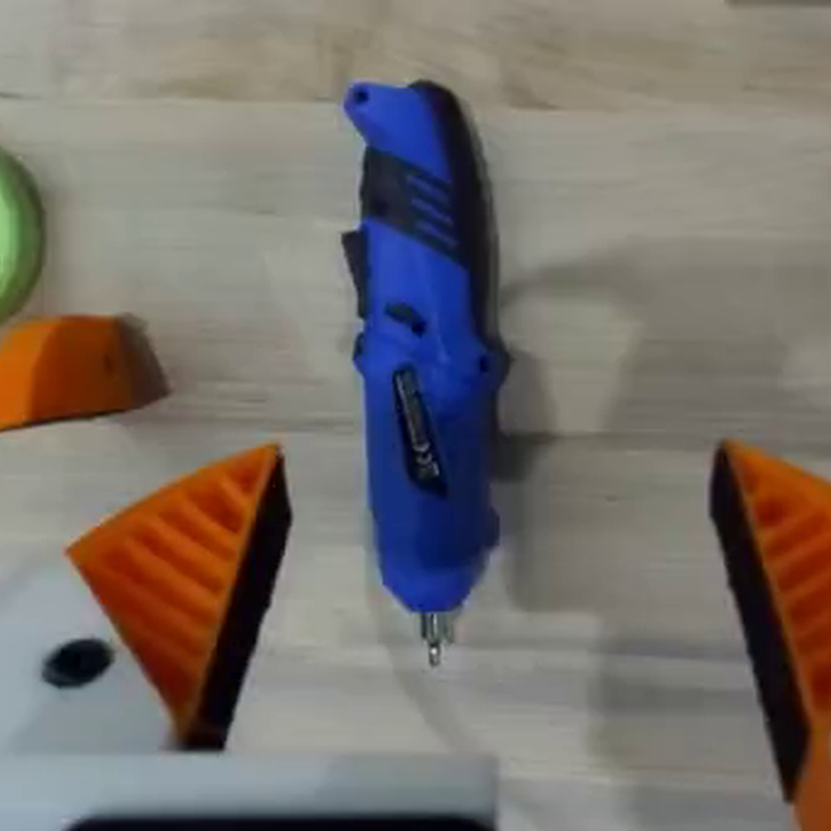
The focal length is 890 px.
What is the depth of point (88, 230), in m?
0.373
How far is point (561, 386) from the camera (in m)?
0.369
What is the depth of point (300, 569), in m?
0.382
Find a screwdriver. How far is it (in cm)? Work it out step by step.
Location: (420, 366)
Edge pixels: (406, 87), (452, 611)
Size in the image = √((452 − 406)² + (611 − 87)²) = 526 px
Physical size ≈ 19.8 cm
Depth = focal length × physical size / size in the image = 890 × 19.8 / 526 = 33.5 cm
